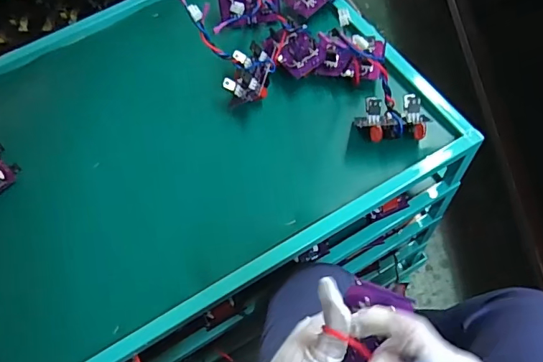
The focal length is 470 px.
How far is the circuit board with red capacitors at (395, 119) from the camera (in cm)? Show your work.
Edges: (353, 122), (430, 119)
Physical size ≈ 10.6 cm
Size in pixels = √((430 − 353)² + (122 − 119)²) = 77 px
Depth = focal length × physical size / size in pixels = 470 × 10.6 / 77 = 64.7 cm
